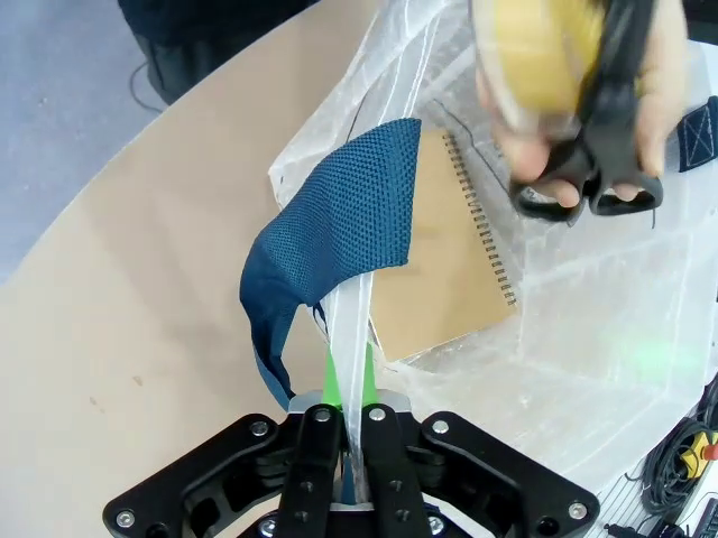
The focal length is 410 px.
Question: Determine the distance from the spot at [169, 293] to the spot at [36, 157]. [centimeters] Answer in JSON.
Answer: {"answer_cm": 116.6}

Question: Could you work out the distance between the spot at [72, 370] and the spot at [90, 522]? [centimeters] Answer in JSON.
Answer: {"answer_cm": 17.2}

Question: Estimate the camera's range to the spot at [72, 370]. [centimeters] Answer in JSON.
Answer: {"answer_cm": 33.9}

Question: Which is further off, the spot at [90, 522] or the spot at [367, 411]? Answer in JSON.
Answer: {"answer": "spot at [90, 522]"}

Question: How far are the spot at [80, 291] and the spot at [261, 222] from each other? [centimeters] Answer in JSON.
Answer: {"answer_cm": 20.4}

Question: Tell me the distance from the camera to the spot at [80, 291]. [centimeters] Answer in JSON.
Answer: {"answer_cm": 35.1}

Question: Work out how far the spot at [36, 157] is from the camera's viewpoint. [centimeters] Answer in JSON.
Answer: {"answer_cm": 102.9}

